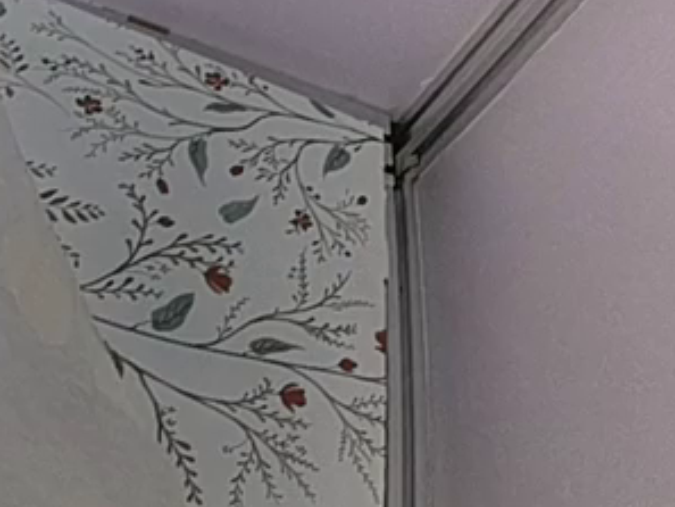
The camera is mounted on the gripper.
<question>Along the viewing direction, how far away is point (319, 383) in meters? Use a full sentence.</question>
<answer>From where the picture was taken, point (319, 383) is about 0.411m away.</answer>
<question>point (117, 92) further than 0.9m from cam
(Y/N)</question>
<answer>N</answer>
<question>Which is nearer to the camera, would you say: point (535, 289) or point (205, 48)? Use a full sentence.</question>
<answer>In this photo, of point (535, 289) and point (205, 48), the one closer to the camera is point (535, 289).</answer>
